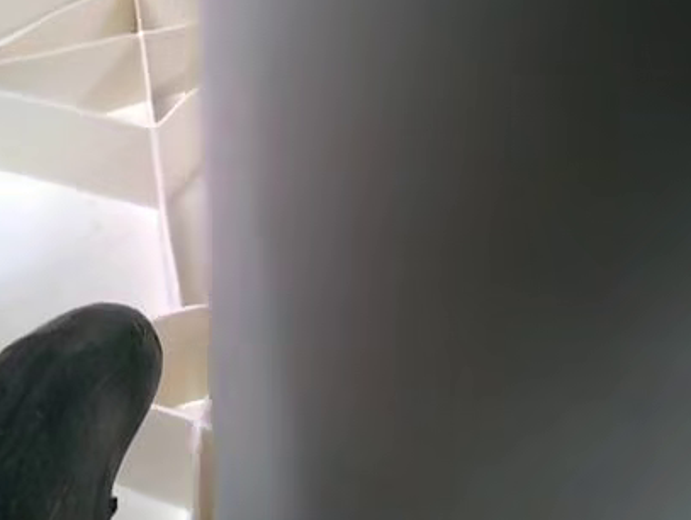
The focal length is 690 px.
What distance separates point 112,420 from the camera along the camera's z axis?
7.3cm

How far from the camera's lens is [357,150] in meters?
0.055

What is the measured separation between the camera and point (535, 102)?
4.4 cm

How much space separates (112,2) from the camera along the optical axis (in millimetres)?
332

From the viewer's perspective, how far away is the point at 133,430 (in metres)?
0.078

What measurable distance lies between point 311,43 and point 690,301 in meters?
0.050

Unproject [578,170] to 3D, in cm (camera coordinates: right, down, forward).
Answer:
(1.5, -0.6, 4.5)

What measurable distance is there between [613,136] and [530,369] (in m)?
0.019

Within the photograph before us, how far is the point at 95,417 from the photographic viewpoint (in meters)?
0.070

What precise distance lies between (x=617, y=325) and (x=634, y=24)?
22 mm

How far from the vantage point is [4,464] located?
0.058 m

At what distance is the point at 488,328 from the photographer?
0.052 metres

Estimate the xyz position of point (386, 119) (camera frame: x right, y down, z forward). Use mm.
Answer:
(3, -10, 51)

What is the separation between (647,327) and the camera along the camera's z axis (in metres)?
0.053

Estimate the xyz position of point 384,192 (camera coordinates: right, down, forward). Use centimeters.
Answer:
(0.3, -0.5, 5.2)

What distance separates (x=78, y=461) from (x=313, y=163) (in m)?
0.038
